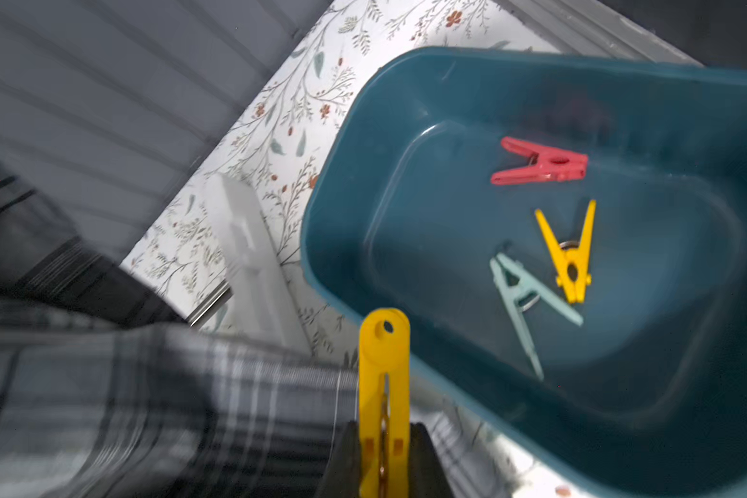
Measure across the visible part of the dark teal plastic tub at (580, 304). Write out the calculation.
Physical size ≈ 16.8 cm
Edges: (564, 476), (603, 59)
Apparent size = √((603 − 564)² + (476 − 59)²) = 419 px
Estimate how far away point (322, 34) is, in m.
0.352
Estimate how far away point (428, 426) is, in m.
0.180
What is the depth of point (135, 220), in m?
0.454
